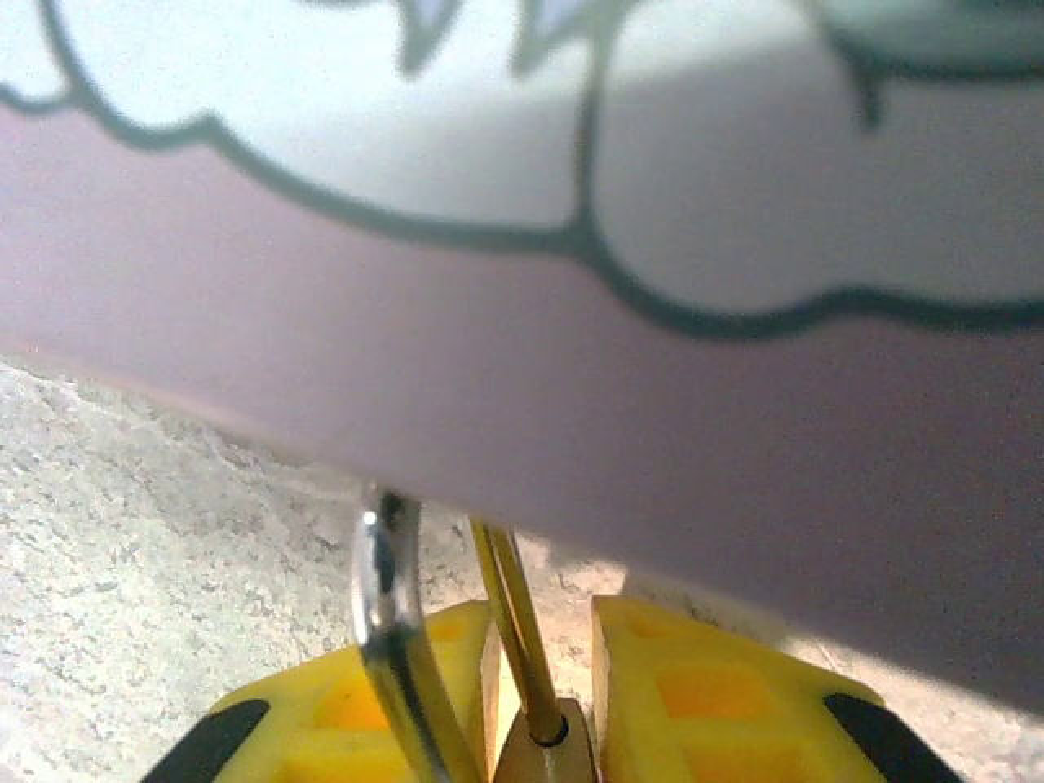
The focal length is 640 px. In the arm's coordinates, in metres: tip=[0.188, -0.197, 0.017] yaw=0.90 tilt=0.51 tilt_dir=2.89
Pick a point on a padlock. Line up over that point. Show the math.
Padlock: at (547, 754)
Where the gripper would land: (539, 633)
Offset right in the picture ≈ 0.003 m
Offset up in the picture ≈ -0.013 m
Picture right, in the arm's axes = (cos(yaw), sin(yaw)) = (cos(0.90), sin(0.90)) = (0.622, 0.783)
Picture up, in the arm's axes = (-sin(yaw), cos(yaw)) = (-0.783, 0.622)
Move = offset right · picture right + offset up · picture up = 0.003 · (0.622, 0.783) + (-0.013) · (-0.783, 0.622) = (0.012, -0.006) m
Target = tip + move = (0.188, -0.197) + (0.012, -0.006) = (0.200, -0.203) m
Length of the move = √(0.012² + (-0.006)²) = 0.013 m
Lined up to begin with (within 0.02 m)? 0.013 < 0.02, so yes
